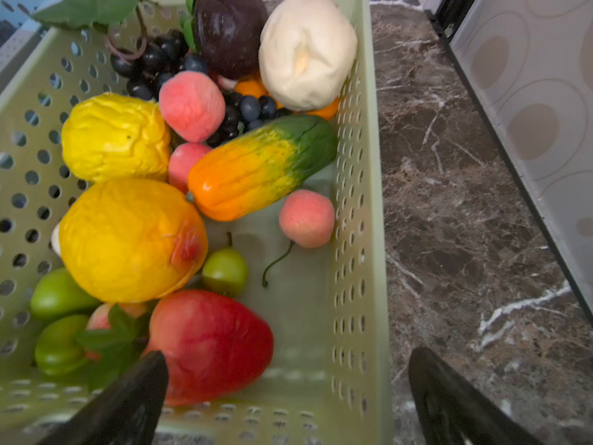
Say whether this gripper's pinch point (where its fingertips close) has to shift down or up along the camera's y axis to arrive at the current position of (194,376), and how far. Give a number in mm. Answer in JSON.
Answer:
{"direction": "down", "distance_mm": 21}

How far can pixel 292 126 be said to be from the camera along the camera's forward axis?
17.5 cm

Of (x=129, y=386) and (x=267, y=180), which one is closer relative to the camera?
(x=129, y=386)

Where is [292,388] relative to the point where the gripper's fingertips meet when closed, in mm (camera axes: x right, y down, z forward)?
(1, 50, 67)

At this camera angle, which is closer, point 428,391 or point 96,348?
point 428,391

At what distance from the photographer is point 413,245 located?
207mm

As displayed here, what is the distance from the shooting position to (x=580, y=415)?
0.560 ft

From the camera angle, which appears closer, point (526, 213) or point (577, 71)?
point (526, 213)

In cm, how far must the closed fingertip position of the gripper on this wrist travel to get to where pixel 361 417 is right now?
3.9

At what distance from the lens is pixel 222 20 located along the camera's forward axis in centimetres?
17.1

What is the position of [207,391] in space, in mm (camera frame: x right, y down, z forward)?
(-45, 80, 125)

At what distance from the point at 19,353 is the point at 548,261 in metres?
0.379

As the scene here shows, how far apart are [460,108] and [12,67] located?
0.370 meters

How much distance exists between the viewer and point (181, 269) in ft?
0.442

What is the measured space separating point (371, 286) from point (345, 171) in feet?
0.276

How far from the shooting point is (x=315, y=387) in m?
0.163

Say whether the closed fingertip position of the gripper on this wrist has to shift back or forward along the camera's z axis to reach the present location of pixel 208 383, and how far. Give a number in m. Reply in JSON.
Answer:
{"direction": "forward", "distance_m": 0.030}

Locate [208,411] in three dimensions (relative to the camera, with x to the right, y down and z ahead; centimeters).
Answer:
(-4.6, 9.2, 12.8)

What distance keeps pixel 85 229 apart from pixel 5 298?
6.8 cm

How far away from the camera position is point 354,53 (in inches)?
6.67

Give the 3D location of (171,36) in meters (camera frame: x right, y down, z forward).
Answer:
(-0.095, -0.132, 0.184)

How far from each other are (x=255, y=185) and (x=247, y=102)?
2.79 inches

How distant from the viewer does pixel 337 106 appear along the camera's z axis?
0.204 m

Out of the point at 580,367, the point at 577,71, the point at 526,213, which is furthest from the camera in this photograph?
the point at 577,71

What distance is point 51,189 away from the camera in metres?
0.158

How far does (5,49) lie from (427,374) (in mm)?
266

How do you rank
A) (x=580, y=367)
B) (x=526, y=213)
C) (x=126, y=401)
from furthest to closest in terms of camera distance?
(x=526, y=213), (x=580, y=367), (x=126, y=401)
